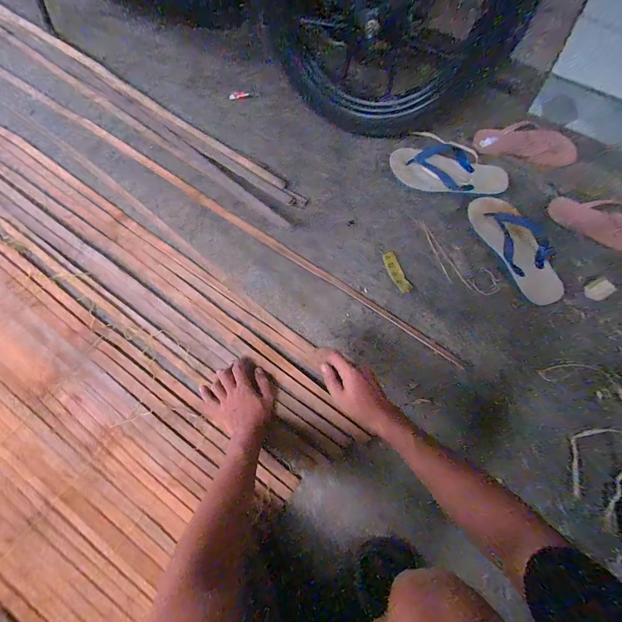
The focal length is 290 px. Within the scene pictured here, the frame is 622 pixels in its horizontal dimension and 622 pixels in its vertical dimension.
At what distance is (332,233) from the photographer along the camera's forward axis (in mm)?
673

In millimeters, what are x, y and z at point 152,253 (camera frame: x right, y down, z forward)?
(-362, -131, 659)

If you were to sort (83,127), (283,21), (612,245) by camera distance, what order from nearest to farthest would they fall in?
(612,245) → (283,21) → (83,127)

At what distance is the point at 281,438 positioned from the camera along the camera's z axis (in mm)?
569

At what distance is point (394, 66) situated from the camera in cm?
61.7

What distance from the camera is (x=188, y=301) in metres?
0.63

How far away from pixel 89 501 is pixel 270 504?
1.091 feet

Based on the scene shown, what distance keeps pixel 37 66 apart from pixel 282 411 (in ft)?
3.78

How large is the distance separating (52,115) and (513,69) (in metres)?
1.12

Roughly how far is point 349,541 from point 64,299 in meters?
0.76

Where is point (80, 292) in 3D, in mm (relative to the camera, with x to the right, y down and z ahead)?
(-510, -41, 638)

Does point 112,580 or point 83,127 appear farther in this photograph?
point 83,127

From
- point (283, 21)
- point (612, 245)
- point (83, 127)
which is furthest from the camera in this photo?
point (83, 127)

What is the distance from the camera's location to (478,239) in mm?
662

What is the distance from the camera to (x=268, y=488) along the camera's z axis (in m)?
0.54

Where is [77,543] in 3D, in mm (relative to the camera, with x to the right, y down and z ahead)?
(-418, 417, 517)

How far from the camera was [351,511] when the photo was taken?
0.54 m

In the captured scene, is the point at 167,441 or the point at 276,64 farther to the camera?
the point at 276,64

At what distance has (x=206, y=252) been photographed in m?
0.66

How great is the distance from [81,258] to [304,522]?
72.7 cm

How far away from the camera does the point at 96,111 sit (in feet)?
2.51

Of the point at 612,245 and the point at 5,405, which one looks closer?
the point at 612,245

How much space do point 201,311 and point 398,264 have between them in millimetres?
447
